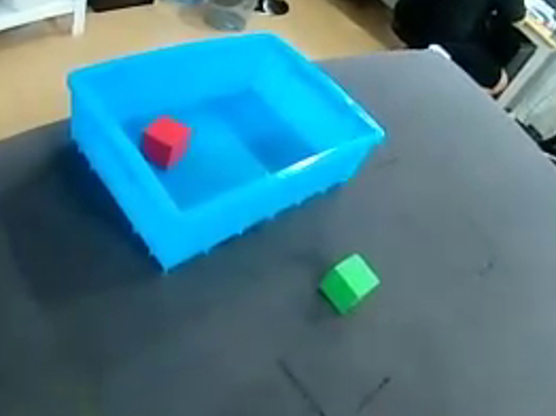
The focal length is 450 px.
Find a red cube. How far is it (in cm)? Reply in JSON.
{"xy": [166, 141], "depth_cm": 34.1}
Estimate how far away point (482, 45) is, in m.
1.71
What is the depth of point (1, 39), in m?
1.38
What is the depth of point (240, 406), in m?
0.29
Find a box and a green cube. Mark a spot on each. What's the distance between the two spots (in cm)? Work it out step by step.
Box: at (247, 204), depth: about 30.6 cm
Green cube: at (351, 283), depth: about 33.2 cm
Gap in the image plane: about 9.4 cm
Depth gap = 33.2 - 30.6 = 2.6 cm
Straight-line distance = sqrt(gap in the image plane^2 + depth gap^2) = sqrt(9.4^2 + 2.6^2) = 9.8 cm
